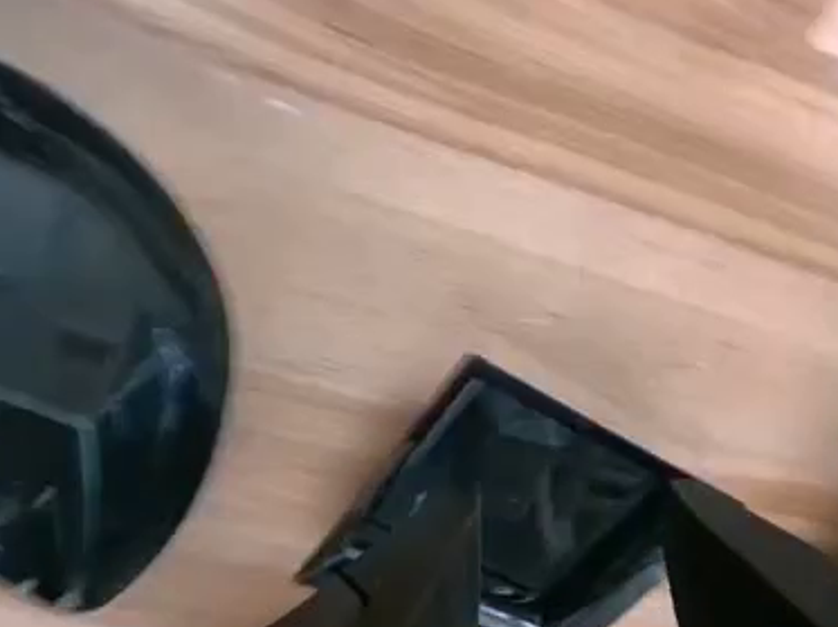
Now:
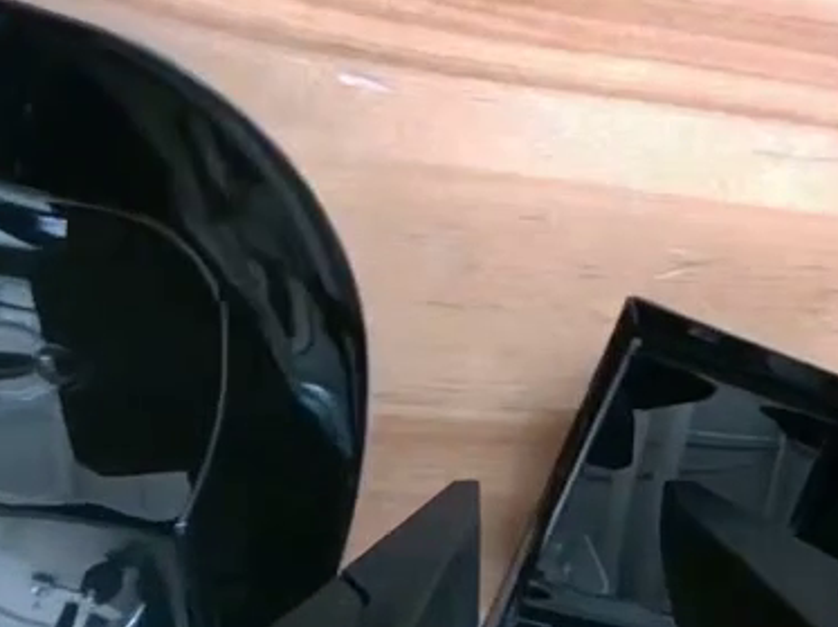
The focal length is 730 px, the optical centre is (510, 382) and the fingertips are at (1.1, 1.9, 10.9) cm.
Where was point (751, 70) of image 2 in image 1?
[649, 173]
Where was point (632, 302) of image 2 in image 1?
[474, 357]
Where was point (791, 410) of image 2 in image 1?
[603, 458]
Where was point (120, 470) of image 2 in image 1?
[27, 377]
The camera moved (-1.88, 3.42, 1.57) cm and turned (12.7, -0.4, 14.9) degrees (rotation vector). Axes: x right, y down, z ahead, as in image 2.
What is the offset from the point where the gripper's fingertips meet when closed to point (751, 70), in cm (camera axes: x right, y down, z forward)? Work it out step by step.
Match in image 1: (649, 173)
Lens distortion: small
Corrected for the turn = (649, 173) rotated by (-12.7, 0.4, -14.9) degrees = (613, 311)
Parallax in y = 311 − 70 = 241 px
Pixels from centre = 311 − 382 = -71 px
Depth = (focal length × move down − pixels from centre × move ahead) ÷ parallax = (730 × 3.42 − (-71) × 1.57) ÷ 241 = (2496.6 − (-111.47)) ÷ 241 = 2608.07 ÷ 241 = 10.8 cm
Right of the camera = (x − centre x) × depth ÷ focal length = (751 − 510) × 10.8 ÷ 730 = 3.6 cm
Down from the camera = (y − centre y) × depth ÷ focal length = (70 − 382) × 10.8 ÷ 730 = -4.6 cm
Offset = (right, down, depth) − fingertips = (3.6, -4.6, 10.8) − (1.1, 1.9, 10.9) = (2.5, -6.5, -0.1) cm
Between the fingers? no
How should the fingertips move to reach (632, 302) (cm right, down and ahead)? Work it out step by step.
Match in image 1: (474, 357)
Lens distortion: small
Corrected for the turn = (474, 357) rotated by (-12.7, 0.4, -14.9) degrees = (494, 528)
Parallax in y = 528 − 302 = 226 px
Pixels from centre = 528 − 382 = 146 px
Depth = (focal length × move down − pixels from centre × move ahead) ÷ parallax = (730 × 3.42 − 146 × 1.57) ÷ 226 = (2496.6 − 229.22) ÷ 226 = 2267.38 ÷ 226 = 10.0 cm
Right of the camera = (x − centre x) × depth ÷ focal length = (632 − 510) × 10.0 ÷ 730 = 1.7 cm
Down from the camera = (y − centre y) × depth ÷ focal length = (302 − 382) × 10.0 ÷ 730 = -1.1 cm
Offset = (right, down, depth) − fingertips = (1.7, -1.1, 10.0) − (1.1, 1.9, 10.9) = (0.6, -3.0, -0.9) cm
Between the fingers? no
